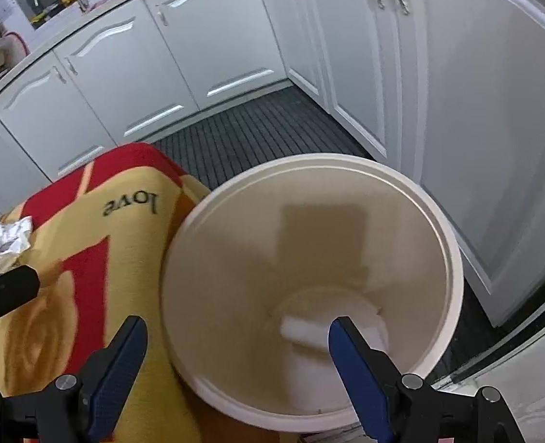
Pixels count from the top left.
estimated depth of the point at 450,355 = 50.0 centimeters.
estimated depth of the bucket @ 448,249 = 21.4 centimeters.
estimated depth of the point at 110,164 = 29.9 centimeters.
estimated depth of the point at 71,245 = 22.3 centimeters.
